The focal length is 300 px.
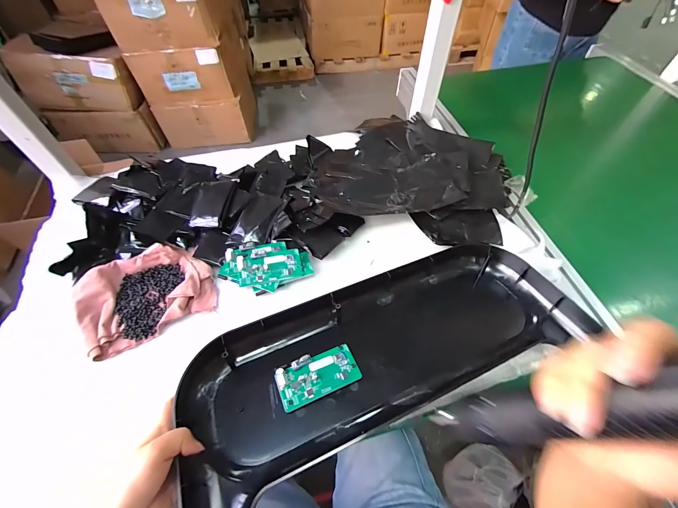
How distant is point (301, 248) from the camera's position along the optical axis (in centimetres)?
48.9

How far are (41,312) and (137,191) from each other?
0.781 ft

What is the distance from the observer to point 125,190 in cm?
51.1

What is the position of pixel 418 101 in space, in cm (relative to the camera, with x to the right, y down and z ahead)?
(17.5, -33.5, 66.8)

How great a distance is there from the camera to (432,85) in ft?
2.086

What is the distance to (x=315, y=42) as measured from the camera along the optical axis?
95.76 inches

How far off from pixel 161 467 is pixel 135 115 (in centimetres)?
204.0

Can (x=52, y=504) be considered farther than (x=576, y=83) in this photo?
No

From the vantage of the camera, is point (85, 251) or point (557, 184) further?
point (557, 184)

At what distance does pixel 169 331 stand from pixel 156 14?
1.787 metres

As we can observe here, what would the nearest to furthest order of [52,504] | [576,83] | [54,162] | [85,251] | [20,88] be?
[52,504], [85,251], [54,162], [576,83], [20,88]

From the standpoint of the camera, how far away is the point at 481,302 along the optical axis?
626 millimetres

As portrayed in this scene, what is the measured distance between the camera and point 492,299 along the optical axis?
0.618 m

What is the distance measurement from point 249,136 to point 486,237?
6.057 feet

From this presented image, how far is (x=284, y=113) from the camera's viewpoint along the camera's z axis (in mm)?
2333

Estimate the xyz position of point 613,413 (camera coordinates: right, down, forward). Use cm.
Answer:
(13.8, 8.0, 15.3)

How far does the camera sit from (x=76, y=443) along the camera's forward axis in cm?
36.1

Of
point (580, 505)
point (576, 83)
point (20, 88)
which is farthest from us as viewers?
point (20, 88)

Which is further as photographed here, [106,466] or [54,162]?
[54,162]

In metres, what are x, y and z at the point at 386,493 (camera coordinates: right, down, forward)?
(0.075, 0.382, 0.485)

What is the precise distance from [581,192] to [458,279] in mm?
853

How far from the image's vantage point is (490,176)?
1.811ft

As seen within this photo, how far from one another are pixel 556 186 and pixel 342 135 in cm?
99.5
